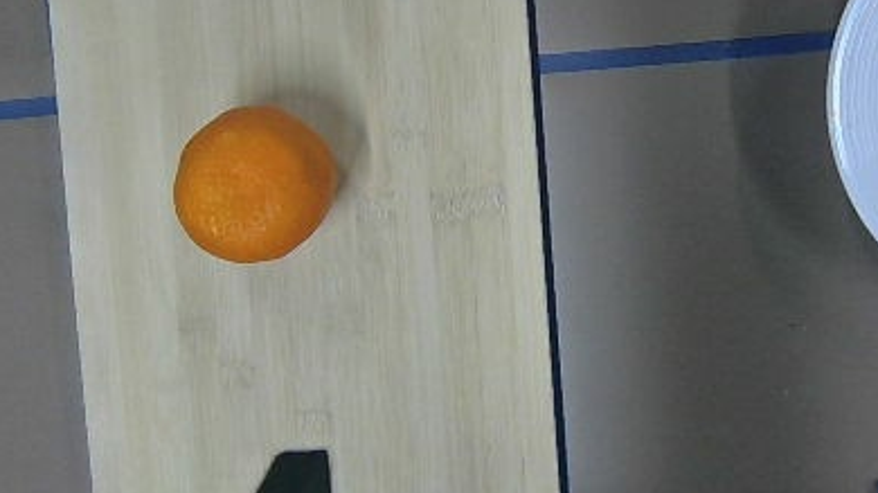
Is the width of the orange above 5.4 centimetres? (yes/no)
yes

Of the bamboo cutting board seen at (386, 345) and the orange, which lies nearer to the camera?
orange

